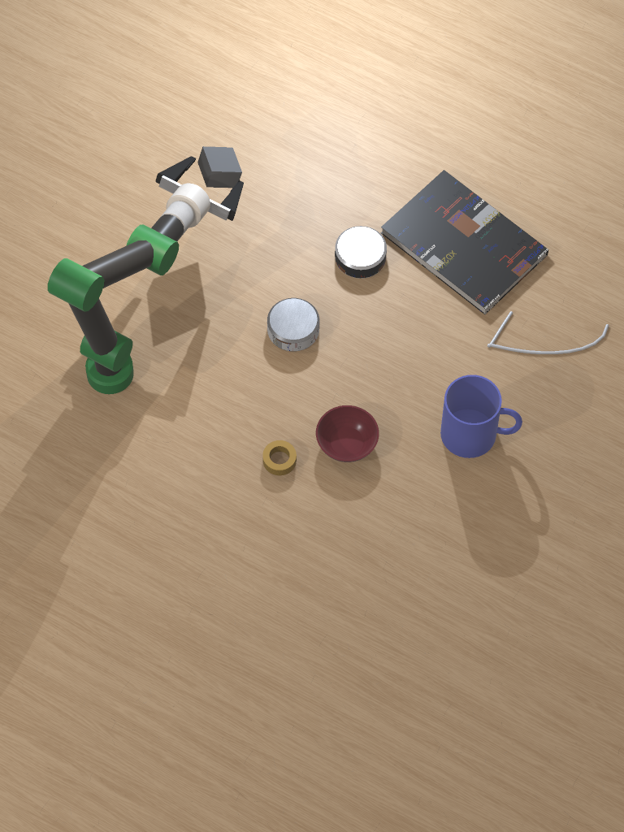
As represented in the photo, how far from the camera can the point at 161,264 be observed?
3.520 metres

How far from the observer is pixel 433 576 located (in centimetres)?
356.4

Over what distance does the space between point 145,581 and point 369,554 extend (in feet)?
1.138

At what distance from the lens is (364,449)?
365.9 centimetres

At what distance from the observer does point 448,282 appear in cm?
380.5

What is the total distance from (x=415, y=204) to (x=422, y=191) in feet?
0.095

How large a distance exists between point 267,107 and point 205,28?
0.203 m

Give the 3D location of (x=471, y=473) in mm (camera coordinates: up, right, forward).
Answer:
(-90, 251, 3649)

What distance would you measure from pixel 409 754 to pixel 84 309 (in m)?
0.812

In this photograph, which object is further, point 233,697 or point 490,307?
point 490,307

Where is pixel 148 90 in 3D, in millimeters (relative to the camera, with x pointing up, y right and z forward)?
(561, -282, 3996)

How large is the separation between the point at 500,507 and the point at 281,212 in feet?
2.125

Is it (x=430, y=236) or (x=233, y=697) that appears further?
(x=430, y=236)

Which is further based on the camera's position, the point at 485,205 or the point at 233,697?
the point at 485,205

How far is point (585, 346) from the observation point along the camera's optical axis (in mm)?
3754

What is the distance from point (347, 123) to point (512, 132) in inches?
11.11

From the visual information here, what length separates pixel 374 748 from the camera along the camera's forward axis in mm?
3431

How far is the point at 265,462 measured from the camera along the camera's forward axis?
3634 mm

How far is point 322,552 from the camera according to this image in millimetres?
3583

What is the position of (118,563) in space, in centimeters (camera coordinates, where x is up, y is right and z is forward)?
(-22.7, -29.9, 357.2)

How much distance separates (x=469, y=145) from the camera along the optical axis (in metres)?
3.946
